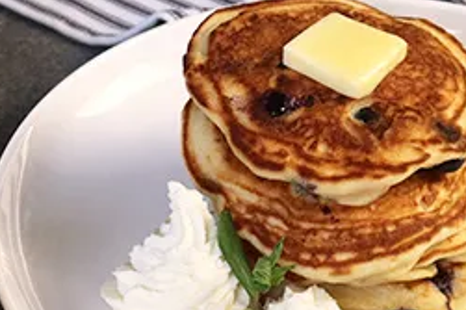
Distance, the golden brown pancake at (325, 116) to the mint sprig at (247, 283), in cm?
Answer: Estimated: 5.7 cm.
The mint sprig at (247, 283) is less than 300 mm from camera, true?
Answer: No
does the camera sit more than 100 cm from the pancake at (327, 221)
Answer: No
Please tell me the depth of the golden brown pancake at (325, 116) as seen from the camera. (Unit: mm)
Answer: That's 625 mm.
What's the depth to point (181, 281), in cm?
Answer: Roughly 61.8 cm.
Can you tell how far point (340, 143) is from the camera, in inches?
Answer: 24.3 in.
